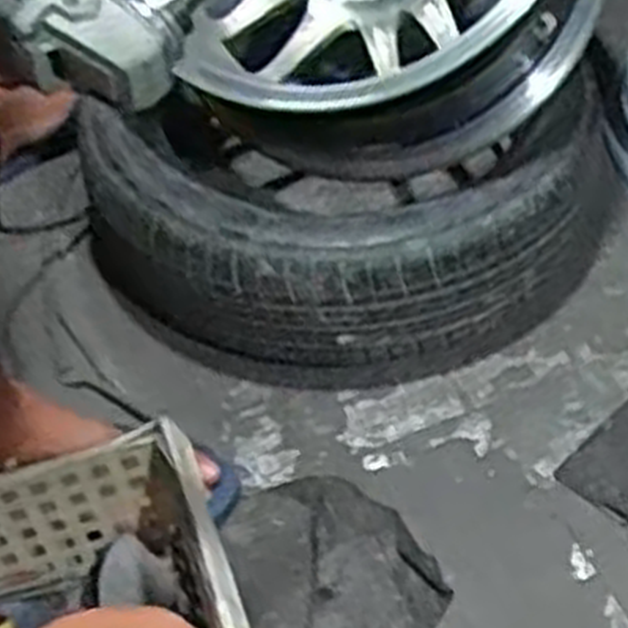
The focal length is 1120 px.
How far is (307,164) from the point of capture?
49.83 inches

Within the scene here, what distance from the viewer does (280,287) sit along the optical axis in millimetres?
1014

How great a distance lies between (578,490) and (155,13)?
0.539 meters

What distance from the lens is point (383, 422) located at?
41.35 inches

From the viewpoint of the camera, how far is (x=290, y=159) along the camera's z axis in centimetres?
127.7

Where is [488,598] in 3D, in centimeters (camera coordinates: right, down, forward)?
(14.3, 23.3, 89.3)

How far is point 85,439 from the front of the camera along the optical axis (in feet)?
3.112

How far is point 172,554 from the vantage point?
37.90 inches

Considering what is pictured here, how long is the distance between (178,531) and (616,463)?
38.8cm

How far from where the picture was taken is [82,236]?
4.084 feet

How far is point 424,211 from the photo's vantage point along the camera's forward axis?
1013mm

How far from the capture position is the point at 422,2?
3.769 ft

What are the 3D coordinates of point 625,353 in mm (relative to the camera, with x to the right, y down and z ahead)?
(301, 38, 1071)

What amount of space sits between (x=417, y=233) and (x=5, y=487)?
1.339 ft

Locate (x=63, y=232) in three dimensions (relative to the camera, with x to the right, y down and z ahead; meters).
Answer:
(-0.263, -0.082, 1.251)

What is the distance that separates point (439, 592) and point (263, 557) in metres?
0.153

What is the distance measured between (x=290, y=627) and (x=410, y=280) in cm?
32.2

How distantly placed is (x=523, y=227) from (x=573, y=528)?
277 millimetres
